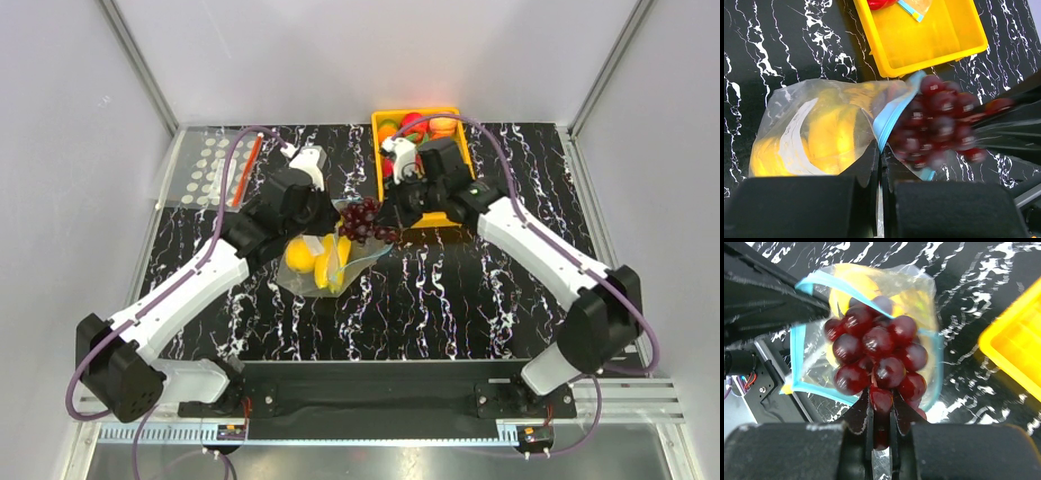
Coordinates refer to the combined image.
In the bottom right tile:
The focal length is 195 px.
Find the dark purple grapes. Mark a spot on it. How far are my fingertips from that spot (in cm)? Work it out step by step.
Where the fingertips would meet: at (882, 388), depth ≈ 14.9 cm
Dark purple grapes: at (875, 351), depth ≈ 11.8 cm
Forward = object depth - fingertip depth = 11.8 - 14.9 = -3.1 cm
Right of the fingertips ≈ -0.4 cm
Down from the fingertips ≈ -2.7 cm
Straight-line distance = √(forward² + right² + down²) = √((-3.1)² + (-0.4)² + (-2.7)²) = 4.1 cm
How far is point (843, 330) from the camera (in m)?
0.136
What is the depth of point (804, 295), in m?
0.140
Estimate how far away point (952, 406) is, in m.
0.325
